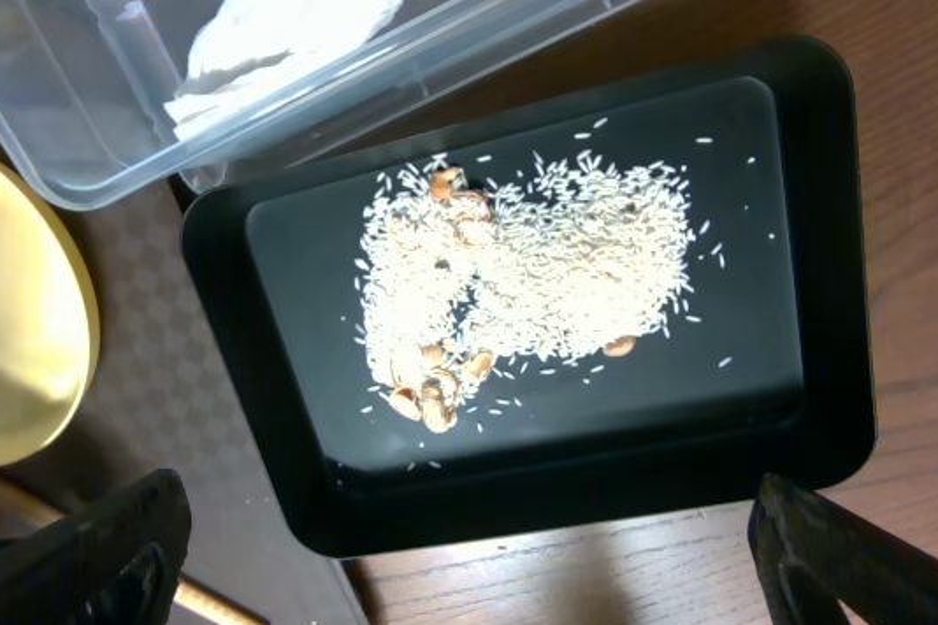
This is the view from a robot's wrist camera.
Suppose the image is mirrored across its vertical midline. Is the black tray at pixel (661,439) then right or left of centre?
left
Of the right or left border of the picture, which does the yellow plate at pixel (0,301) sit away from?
right
